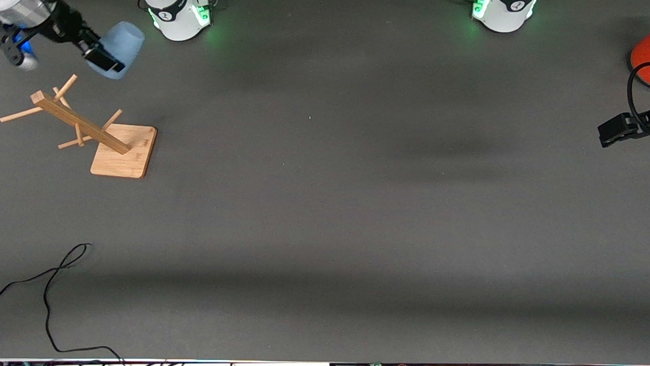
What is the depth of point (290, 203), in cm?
106.7
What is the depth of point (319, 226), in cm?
104.2
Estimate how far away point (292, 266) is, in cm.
100.8
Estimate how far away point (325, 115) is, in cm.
115.3
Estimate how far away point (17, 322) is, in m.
0.986
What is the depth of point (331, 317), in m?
0.962
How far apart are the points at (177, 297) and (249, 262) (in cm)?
19.7
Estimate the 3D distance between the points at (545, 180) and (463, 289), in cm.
37.4
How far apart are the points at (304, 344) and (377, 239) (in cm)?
31.0
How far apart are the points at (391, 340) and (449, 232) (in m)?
0.304
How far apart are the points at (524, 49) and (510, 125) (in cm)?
26.8
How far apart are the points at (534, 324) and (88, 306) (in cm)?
110.4
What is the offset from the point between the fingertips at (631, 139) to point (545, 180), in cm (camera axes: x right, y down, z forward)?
7.3, 9.9, 39.9
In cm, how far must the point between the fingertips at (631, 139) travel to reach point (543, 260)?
44.2
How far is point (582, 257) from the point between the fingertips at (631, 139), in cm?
45.2
